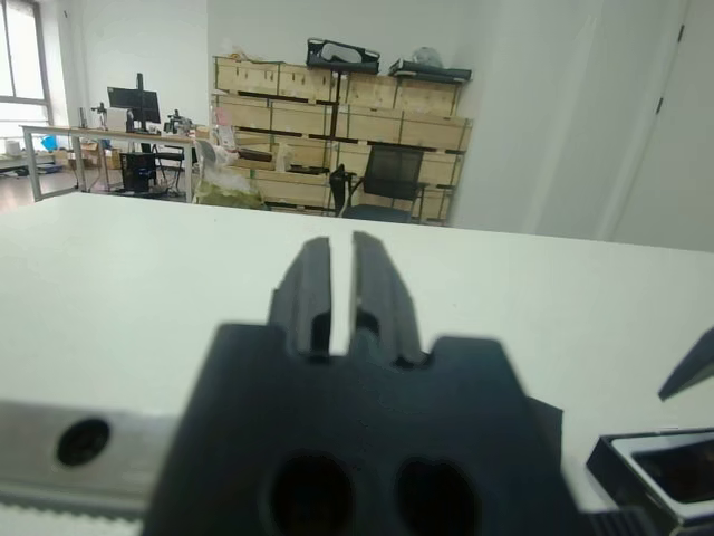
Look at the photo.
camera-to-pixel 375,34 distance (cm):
236
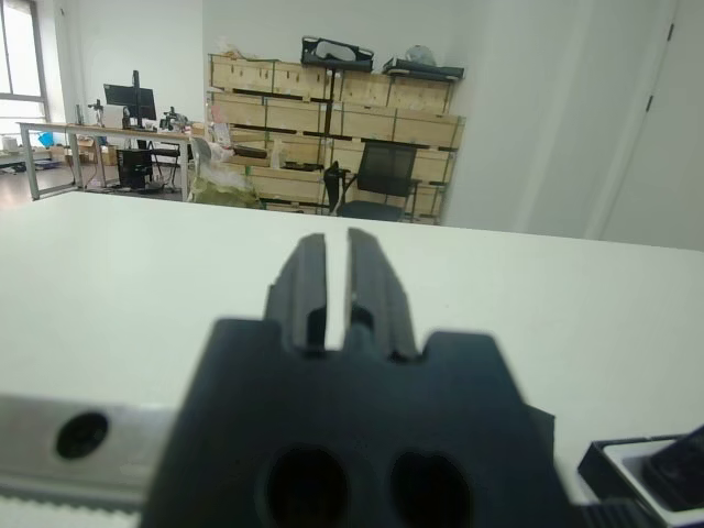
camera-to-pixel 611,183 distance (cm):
214
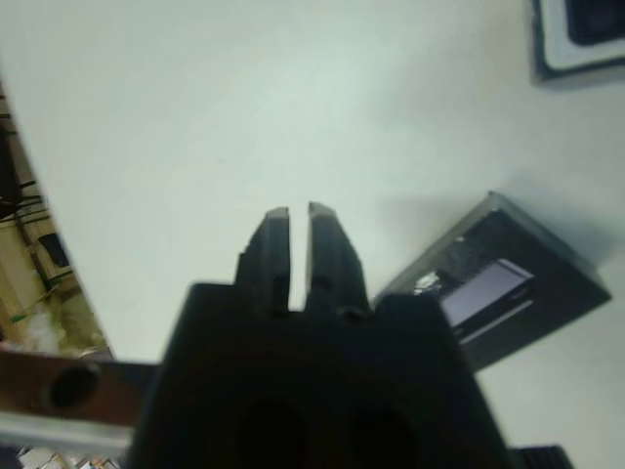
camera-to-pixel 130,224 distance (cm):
31
